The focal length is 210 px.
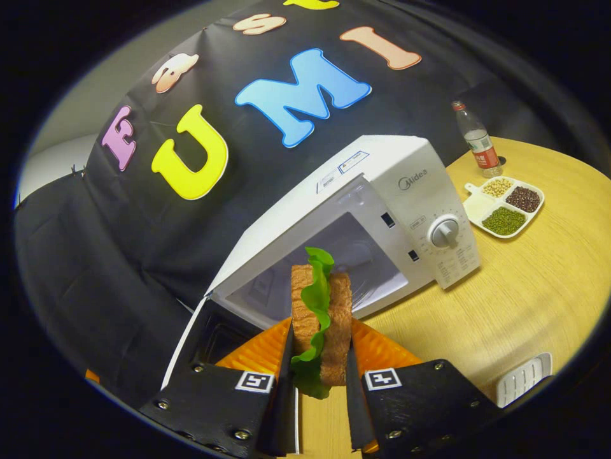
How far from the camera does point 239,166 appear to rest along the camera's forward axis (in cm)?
60.9

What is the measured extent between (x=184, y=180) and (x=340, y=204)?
0.658 m

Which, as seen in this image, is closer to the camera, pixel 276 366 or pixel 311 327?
pixel 276 366

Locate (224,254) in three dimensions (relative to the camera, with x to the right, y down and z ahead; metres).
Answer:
(-0.316, 0.107, 0.750)

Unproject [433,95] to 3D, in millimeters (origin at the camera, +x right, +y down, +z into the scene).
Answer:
(402, -497, 421)

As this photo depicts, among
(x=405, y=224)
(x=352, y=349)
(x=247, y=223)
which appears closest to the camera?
(x=352, y=349)

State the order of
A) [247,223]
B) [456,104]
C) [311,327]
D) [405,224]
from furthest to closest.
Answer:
[247,223] > [456,104] > [405,224] > [311,327]

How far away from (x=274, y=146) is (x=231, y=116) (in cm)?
19.5

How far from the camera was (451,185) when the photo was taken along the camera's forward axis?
178mm

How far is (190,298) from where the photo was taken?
848 millimetres

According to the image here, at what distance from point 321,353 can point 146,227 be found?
0.965m

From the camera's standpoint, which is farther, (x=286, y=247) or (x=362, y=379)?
(x=286, y=247)

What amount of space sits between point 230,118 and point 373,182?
1.942 feet

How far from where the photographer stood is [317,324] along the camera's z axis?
11.3cm

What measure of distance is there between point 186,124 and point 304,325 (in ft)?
2.563

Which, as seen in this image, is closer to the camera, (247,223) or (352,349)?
(352,349)

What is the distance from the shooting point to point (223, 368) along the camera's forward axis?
0.063 metres

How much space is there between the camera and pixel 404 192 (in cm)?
18.7

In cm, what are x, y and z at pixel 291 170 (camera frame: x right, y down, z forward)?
(-4.5, -20.6, 60.5)

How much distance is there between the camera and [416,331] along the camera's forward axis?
0.242m

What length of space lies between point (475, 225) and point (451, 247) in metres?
0.167

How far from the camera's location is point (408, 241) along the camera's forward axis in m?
0.230

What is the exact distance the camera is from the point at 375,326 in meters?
0.306
